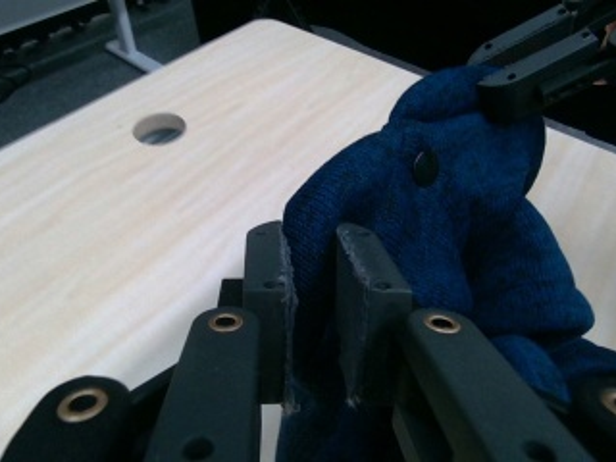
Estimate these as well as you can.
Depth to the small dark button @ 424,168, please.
Roughly 0.143 metres from the viewpoint.
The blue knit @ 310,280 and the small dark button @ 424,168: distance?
I'd say 0.067 metres.
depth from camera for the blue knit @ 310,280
0.099 metres, roughly.
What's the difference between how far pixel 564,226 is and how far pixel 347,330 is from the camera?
Pixel 564,226 is 0.260 metres farther back.
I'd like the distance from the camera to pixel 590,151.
Close to 0.410 metres.
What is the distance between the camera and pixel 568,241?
Maybe 0.337 metres.
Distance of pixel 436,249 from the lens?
Maybe 0.142 metres.
